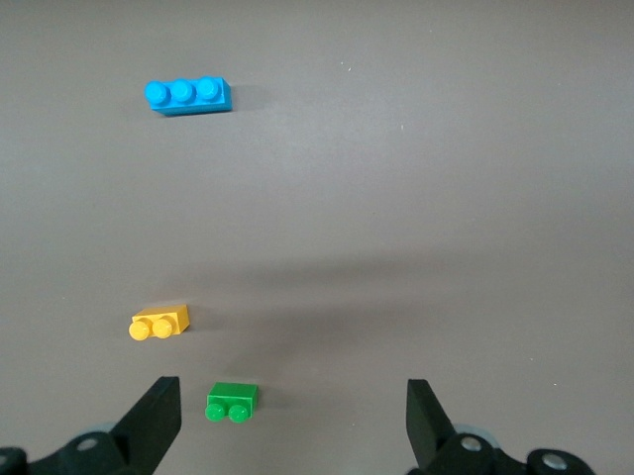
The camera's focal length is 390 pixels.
* **the point at <31, 458> depth:** 58 cm.
* **Euclidean the point at <83, 291>–the point at <236, 271>:** 22 cm.
* **distance the point at <517, 339> to the point at <279, 189>:** 40 cm.
* **the point at <517, 339> z-depth:** 55 cm.
* **point-to-point distance the point at <434, 110>–the point at <31, 458>:** 78 cm.
